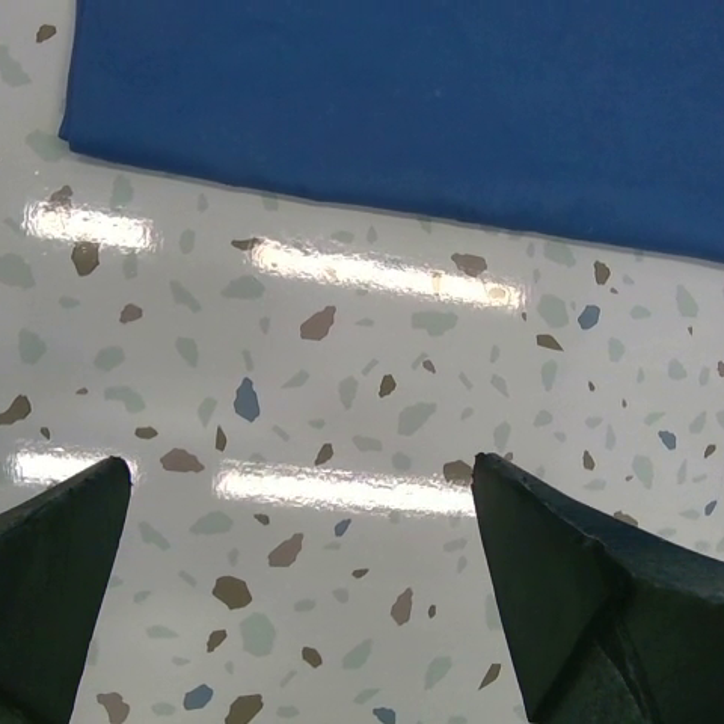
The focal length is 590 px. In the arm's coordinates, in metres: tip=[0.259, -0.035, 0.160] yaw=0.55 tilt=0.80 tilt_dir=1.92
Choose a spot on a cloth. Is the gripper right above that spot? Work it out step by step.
Cloth: at (611, 121)
Where the gripper would land: (251, 396)
Gap right in the picture ≈ 0.197 m
Gap up in the picture ≈ 0.151 m
Picture right, in the arm's axes = (cos(yaw), sin(yaw)) = (cos(0.55), sin(0.55)) = (0.853, 0.523)
Picture up, in the arm's axes = (-sin(yaw), cos(yaw)) = (-0.523, 0.853)
Move = gap right * picture right + gap up * picture up = 0.197 * (0.853, 0.523) + 0.151 * (-0.523, 0.853) = (0.089, 0.232) m
New position = tip + move = (0.259, -0.035) + (0.089, 0.232) = (0.348, 0.197) m
Length of the move = sqrt(0.089^2 + 0.232^2) = 0.248 m
Lined up (within 0.02 m)? 0.248 >= 0.02, so no
